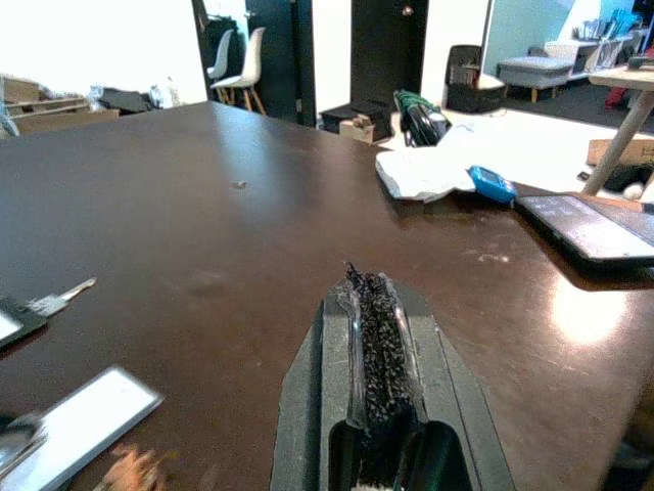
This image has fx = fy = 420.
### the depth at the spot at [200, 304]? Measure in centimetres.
34.6 cm

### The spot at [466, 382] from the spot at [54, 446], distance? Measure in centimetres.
25.5 cm

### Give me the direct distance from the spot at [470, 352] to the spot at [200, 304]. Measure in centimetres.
21.4 cm

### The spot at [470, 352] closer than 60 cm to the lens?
yes

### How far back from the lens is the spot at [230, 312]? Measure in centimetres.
33.5 cm

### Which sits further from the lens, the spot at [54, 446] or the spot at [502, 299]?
the spot at [502, 299]

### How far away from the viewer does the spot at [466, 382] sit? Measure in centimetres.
7.5 cm

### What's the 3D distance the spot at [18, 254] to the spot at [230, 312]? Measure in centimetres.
26.2 cm

